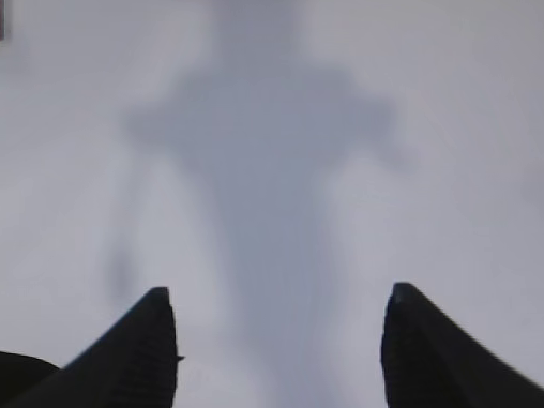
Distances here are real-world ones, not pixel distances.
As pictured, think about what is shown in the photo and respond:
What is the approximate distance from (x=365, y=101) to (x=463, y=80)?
2.71 inches

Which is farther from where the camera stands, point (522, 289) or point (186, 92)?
point (522, 289)

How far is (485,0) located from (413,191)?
0.137 meters

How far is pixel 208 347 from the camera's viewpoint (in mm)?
337

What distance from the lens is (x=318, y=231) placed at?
343 millimetres

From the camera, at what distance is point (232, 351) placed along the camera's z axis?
13.36 inches

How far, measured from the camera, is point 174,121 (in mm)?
330

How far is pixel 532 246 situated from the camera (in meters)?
0.360

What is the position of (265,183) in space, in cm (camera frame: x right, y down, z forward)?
(-0.4, -1.3, 33.8)

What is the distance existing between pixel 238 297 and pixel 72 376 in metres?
0.258

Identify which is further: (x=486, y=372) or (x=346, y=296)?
(x=346, y=296)

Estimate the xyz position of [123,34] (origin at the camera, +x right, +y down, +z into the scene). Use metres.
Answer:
(-0.091, -0.104, 0.325)

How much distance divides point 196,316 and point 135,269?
1.90 inches

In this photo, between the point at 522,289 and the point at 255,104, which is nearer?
the point at 255,104

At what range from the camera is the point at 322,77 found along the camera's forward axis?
0.339 m

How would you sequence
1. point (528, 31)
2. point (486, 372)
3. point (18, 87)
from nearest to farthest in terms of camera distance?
point (486, 372)
point (18, 87)
point (528, 31)

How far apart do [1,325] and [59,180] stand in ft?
0.304

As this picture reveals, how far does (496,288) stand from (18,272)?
307 millimetres

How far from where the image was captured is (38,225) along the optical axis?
1.060ft

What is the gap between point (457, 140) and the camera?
35.1 centimetres

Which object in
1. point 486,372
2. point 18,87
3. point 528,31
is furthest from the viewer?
point 528,31

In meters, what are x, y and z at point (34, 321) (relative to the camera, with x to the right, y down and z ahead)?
(-0.143, 0.071, 0.325)

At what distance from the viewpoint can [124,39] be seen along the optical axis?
1.066 ft
